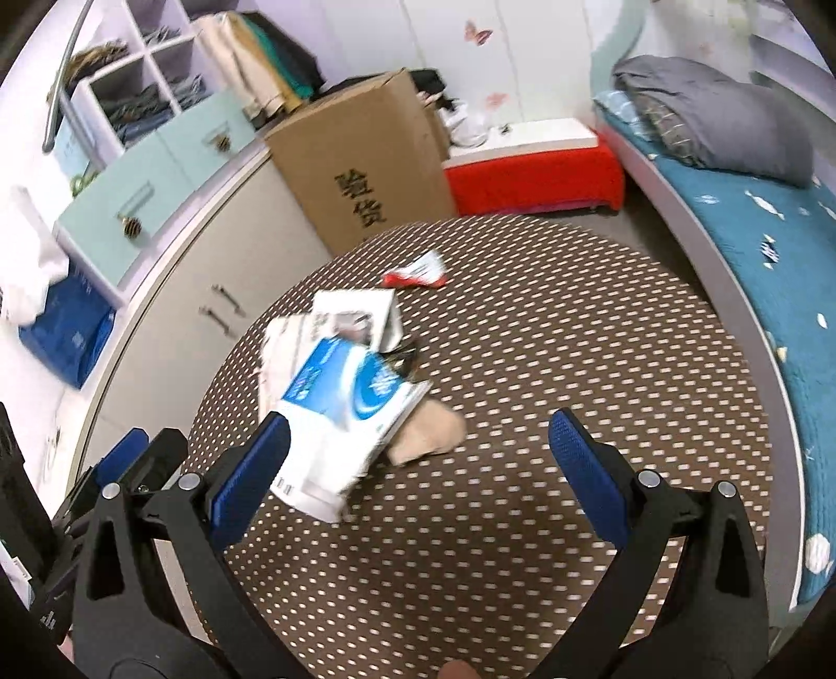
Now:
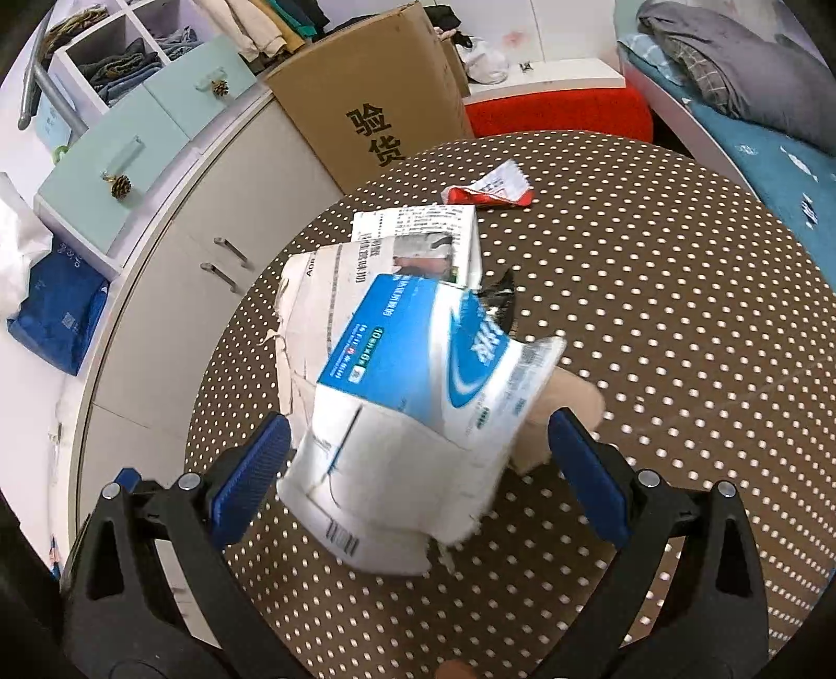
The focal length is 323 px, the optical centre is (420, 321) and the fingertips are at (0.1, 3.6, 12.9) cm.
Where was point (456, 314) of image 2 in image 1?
[361, 365]
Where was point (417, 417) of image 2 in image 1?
[332, 422]
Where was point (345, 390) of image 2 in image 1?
[295, 403]
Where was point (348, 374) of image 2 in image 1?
[297, 394]
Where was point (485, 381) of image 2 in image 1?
[381, 406]
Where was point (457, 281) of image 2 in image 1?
[371, 344]
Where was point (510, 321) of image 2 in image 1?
[407, 370]
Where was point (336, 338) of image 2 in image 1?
[295, 375]
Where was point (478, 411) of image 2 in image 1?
[375, 424]
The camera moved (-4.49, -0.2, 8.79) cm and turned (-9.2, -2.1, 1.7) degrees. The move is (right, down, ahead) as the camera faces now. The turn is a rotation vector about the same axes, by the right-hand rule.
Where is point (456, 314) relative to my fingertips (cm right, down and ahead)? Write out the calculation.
In image 1: (361, 365)
Lens distortion: small
Corrected for the turn = (361, 365) rotated by (9.2, 2.1, -1.7) degrees = (374, 314)
Shift in x = 374 - 456 = -82 px
Pixels from centre = 374 - 420 = -46 px
Depth = (focal length · move right - pixels from centre · move ahead) / shift = (323 · (-4.49) - (-46) · 8.79) / (-82) = (-1450.27 - (-404.34)) / (-82) = -1045.93 / (-82) = 12.8 cm
Right of the camera = (x - centre x) · depth / focal length = (456 - 420) · 12.8 / 323 = 1.4 cm
Down from the camera = (y - centre y) · depth / focal length = (314 - 321) · 12.8 / 323 = -0.3 cm
From the fingertips = (right, down, depth) - fingertips = (1.4, -0.3, 12.8) - (0.1, 3.6, 12.9) = (1.3, -3.9, -0.1) cm
Would the fingertips close on that exact spot? no
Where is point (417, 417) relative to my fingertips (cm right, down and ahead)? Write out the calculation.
In image 1: (332, 422)
Lens distortion: too large to triangulate
Depth by eye ≈ 10.5 cm
Right of the camera = (x - centre x) · depth / focal length = (417 - 420) · 10.5 / 323 = -0.1 cm
Down from the camera = (y - centre y) · depth / focal length = (417 - 321) · 10.5 / 323 = 3.1 cm
From the fingertips = (right, down, depth) - fingertips = (-0.1, 3.1, 10.5) - (0.1, 3.6, 12.9) = (-0.2, -0.5, -2.4) cm
Would the fingertips close on that exact spot? maybe
